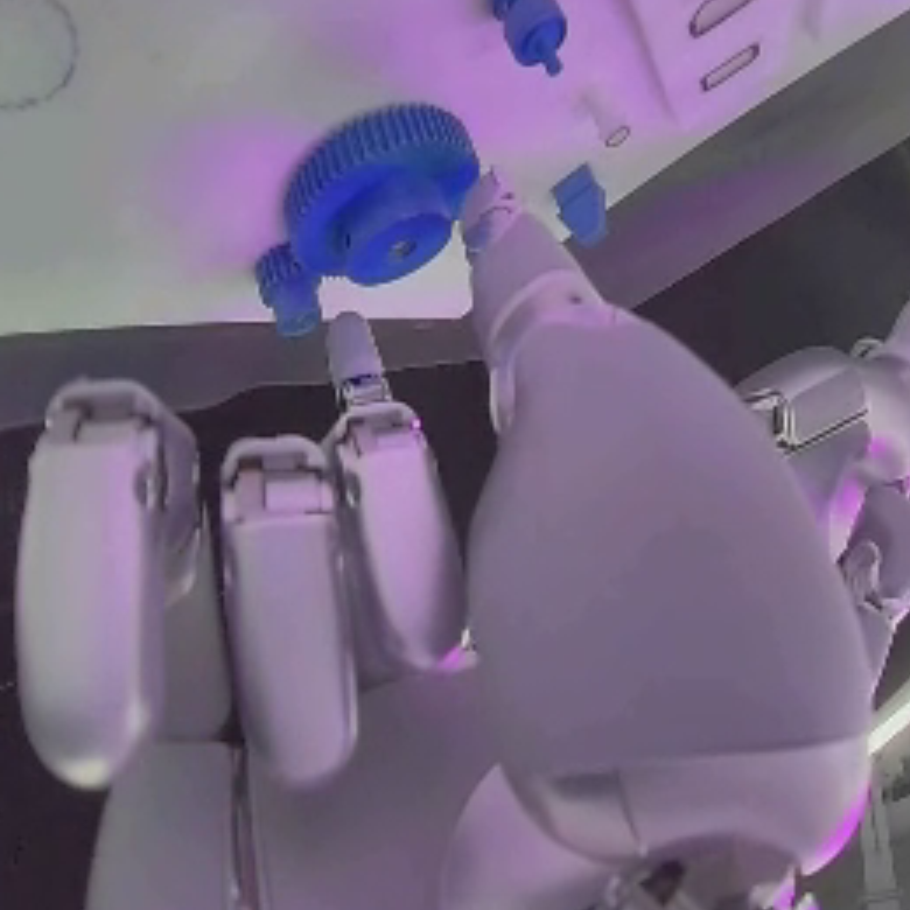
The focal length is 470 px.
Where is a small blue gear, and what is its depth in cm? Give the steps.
Position in the image: (383, 194)
Endpoints: (308, 269), (456, 121)
Apparent size = sqrt((456 - 308)^2 + (269 - 121)^2) = 209 px
Actual size: about 5.5 cm
Depth = focal length * actual size / apparent size = 470 * 5.5 / 209 = 12.4 cm
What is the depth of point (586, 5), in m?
0.110
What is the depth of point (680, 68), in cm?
14.4
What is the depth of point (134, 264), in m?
0.108
